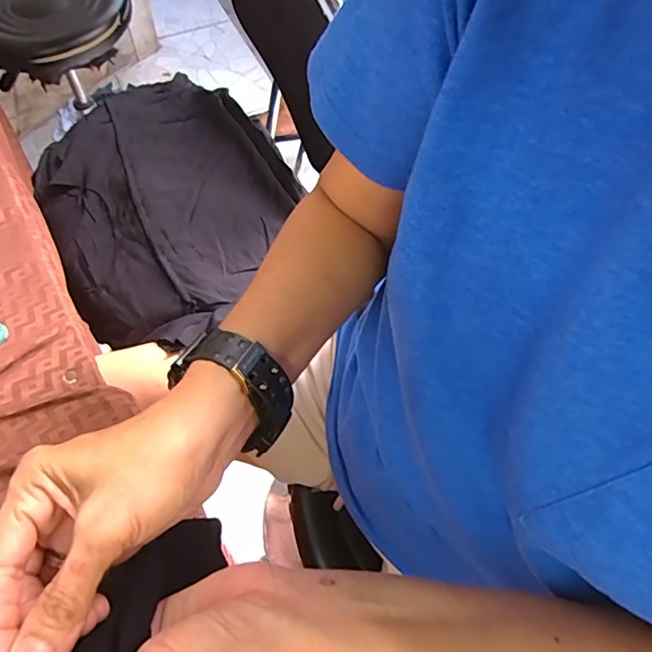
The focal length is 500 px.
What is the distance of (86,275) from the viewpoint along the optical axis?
0.609 metres

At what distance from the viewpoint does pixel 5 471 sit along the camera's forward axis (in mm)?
371

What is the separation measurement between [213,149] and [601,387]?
1.914 feet

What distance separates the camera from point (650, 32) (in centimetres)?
17.4

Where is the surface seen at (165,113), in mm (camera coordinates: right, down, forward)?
(-236, -312, 696)

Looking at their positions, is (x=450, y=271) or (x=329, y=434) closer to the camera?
(x=450, y=271)

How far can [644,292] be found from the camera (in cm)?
19.8

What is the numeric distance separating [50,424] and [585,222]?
0.397m

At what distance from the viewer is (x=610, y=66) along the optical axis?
0.186m

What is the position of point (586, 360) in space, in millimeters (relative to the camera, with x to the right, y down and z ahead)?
(106, 13, 222)

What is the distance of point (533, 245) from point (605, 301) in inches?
1.84

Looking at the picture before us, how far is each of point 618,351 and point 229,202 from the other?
51.1 centimetres

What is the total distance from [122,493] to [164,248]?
0.441 metres

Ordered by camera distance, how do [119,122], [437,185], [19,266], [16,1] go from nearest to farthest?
1. [437,185]
2. [19,266]
3. [119,122]
4. [16,1]

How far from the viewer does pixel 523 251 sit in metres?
0.245

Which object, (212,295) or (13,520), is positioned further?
(212,295)

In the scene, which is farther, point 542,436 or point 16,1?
point 16,1

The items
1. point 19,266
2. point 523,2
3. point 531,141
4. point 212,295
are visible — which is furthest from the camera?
point 212,295

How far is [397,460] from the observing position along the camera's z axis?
375 millimetres

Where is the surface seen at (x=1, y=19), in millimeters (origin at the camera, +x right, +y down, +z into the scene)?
(-612, -579, 855)

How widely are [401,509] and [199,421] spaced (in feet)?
0.740

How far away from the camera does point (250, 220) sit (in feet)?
2.051

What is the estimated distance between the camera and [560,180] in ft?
0.711
